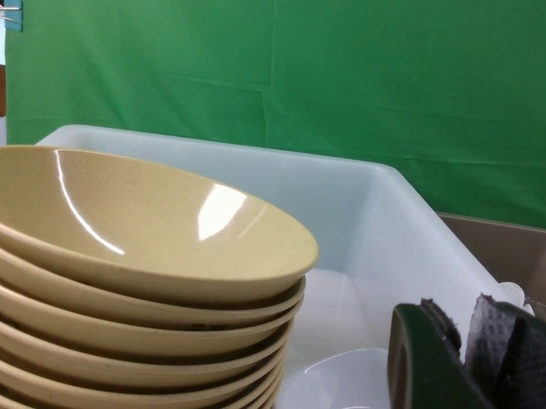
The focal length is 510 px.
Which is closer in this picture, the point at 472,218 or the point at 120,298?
the point at 120,298

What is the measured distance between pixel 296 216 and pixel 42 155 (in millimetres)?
348

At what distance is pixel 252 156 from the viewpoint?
2.045ft

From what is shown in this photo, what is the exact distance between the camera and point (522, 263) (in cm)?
70.6

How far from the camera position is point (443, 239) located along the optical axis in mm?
463

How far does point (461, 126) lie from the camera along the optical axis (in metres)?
0.657

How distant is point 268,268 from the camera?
35.5 centimetres

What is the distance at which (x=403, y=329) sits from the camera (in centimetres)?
10.3

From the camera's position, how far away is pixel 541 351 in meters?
0.094

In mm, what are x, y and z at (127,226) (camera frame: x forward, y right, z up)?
(399, -113, -17)

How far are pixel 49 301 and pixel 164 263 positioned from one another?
6.18 inches

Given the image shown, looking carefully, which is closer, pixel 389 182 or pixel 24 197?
pixel 24 197

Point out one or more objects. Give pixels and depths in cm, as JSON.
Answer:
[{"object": "bowls", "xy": [112, 239], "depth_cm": 39.0}, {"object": "green curtain", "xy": [351, 84], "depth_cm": 63.8}]

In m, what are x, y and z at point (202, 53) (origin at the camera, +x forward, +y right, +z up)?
(0.626, -0.086, 0.184)

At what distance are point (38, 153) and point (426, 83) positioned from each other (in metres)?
0.464

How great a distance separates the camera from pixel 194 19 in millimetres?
612

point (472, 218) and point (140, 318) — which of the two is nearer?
point (140, 318)

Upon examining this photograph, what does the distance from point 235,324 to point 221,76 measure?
16.97 inches
